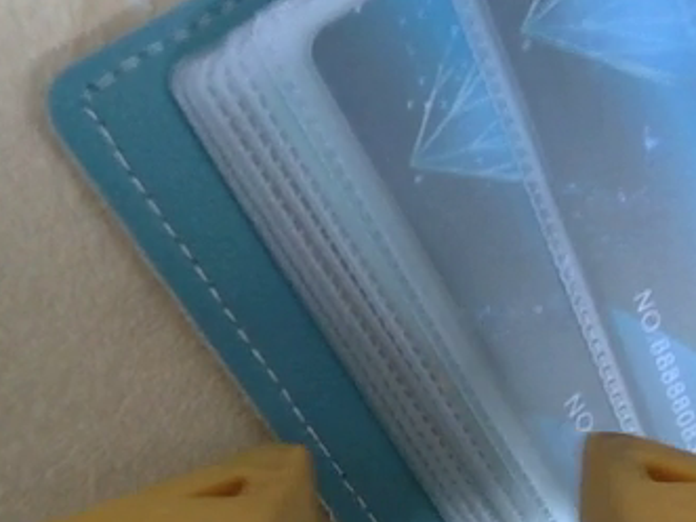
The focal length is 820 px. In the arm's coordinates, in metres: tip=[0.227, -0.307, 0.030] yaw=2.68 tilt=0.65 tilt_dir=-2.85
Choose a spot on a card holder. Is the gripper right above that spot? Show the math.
Card holder: pixel (162, 226)
Going straight down, the gripper lands at: (408, 451)
Offset right in the image: about -0.029 m
Offset up in the image: about 0.028 m
Image right, in the arm's axes = (cos(yaw), sin(yaw)) = (cos(2.68), sin(2.68)) = (-0.895, 0.445)
Image up, in the arm's axes = (-sin(yaw), cos(yaw)) = (-0.445, -0.895)
Move = offset right * image right + offset up * image up = -0.029 * (-0.895, 0.445) + 0.028 * (-0.445, -0.895) = (0.013, -0.038) m
Target = tip + move = (0.227, -0.307) + (0.013, -0.038) = (0.240, -0.345) m
Length of the move = sqrt(0.013^2 + (-0.038)^2) = 0.040 m
Lined up (within 0.02 m)? 0.040 >= 0.02, so no
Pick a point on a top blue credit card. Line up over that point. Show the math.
Top blue credit card: pixel (692, 95)
Going straight down, the gripper lands at: (408, 451)
Offset right in the image: about 0.035 m
Offset up in the image: about 0.044 m
Image right, in the arm's axes = (cos(yaw), sin(yaw)) = (cos(2.68), sin(2.68)) = (-0.895, 0.445)
Image up, in the arm's axes = (-sin(yaw), cos(yaw)) = (-0.445, -0.895)
Move = offset right * image right + offset up * image up = 0.035 * (-0.895, 0.445) + 0.044 * (-0.445, -0.895) = (-0.051, -0.024) m
Target = tip + move = (0.227, -0.307) + (-0.051, -0.024) = (0.176, -0.331) m
Length of the move = sqrt((-0.051)^2 + (-0.024)^2) = 0.056 m
Lined up before the move (within 0.02 m)? 0.056 >= 0.02, so no
